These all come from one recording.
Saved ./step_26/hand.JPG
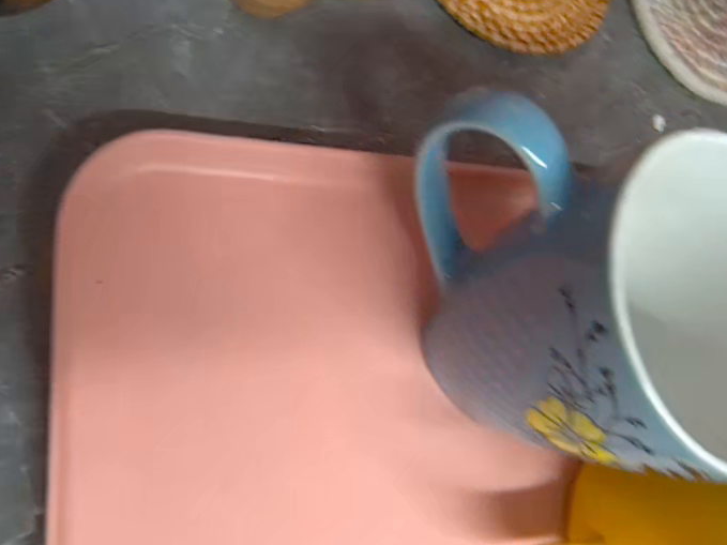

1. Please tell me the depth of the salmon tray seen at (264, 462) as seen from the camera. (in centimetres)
23.5 cm, roughly.
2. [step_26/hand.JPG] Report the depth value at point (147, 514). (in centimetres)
The camera is 21.5 cm from point (147, 514).
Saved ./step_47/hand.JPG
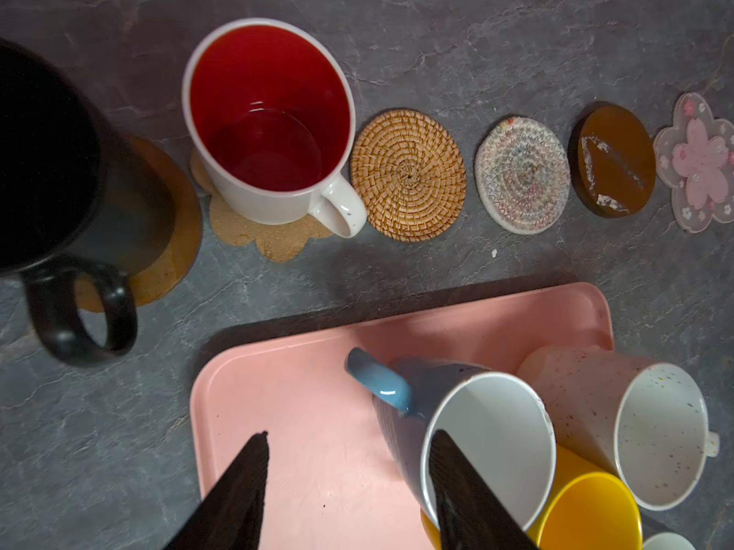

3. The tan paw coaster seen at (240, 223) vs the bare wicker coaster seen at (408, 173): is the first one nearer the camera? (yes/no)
Yes
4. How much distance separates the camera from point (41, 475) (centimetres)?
18.5 cm from the camera.
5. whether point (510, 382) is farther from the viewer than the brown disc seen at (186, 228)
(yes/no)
No
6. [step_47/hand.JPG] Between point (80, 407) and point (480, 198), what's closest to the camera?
Point (80, 407) is closer.
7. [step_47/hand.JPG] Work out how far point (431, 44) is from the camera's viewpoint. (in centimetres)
Approximately 28.5 cm.
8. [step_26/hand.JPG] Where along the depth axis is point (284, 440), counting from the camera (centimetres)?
It's roughly 23.9 cm from the lens.
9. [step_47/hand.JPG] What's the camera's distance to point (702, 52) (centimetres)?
The depth is 40.4 cm.
